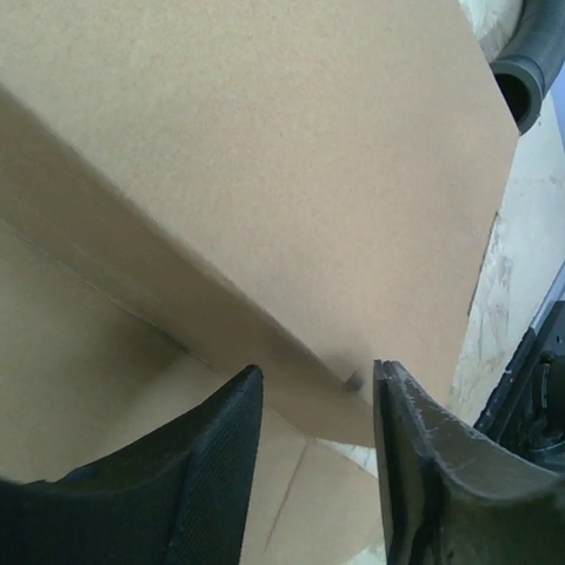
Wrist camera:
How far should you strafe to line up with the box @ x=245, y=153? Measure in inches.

It comes to 0.7 inches left.

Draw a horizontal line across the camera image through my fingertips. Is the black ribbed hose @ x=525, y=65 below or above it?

The black ribbed hose @ x=525, y=65 appears above the fingertips in the camera image.

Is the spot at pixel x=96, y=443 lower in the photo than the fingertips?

Yes.

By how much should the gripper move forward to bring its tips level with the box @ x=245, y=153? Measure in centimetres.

The box @ x=245, y=153: 2.6 centimetres.

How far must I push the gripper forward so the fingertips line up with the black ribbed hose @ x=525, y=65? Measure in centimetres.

Something like 25.4 centimetres.

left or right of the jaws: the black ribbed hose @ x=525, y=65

Right.

